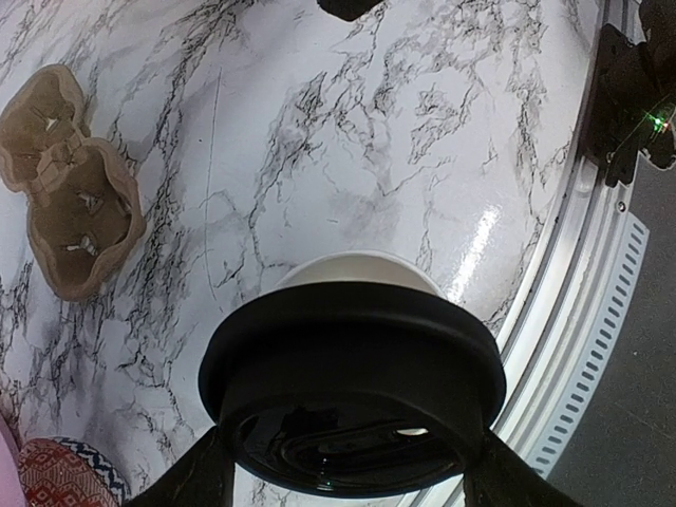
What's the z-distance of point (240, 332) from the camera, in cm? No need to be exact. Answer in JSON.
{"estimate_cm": 8}
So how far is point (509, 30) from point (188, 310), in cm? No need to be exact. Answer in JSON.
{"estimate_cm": 37}
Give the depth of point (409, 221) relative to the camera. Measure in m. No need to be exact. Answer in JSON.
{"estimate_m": 0.25}
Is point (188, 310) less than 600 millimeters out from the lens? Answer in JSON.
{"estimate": true}
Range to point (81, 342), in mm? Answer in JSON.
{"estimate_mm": 238}
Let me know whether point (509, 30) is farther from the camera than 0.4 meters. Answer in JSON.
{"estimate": false}
